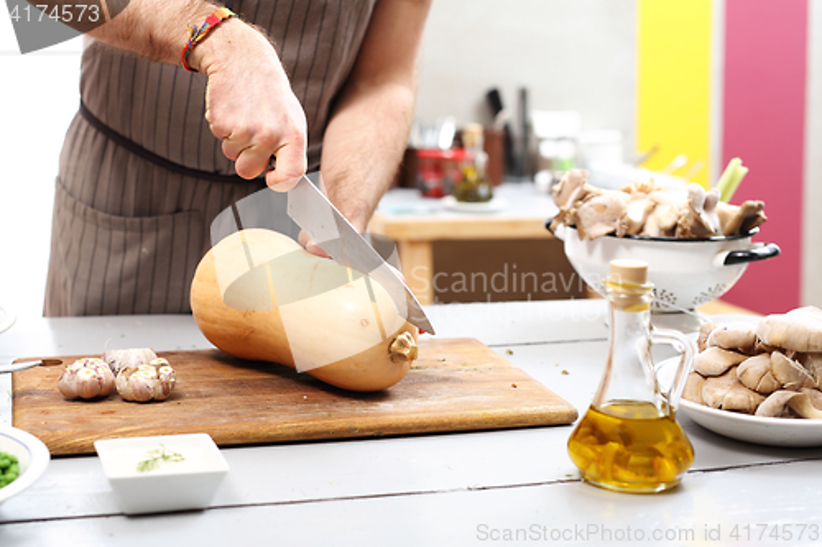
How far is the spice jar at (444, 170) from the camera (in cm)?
333.4
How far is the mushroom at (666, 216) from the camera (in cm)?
116.2
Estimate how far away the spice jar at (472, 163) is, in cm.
286.7
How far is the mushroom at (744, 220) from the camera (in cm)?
114.6
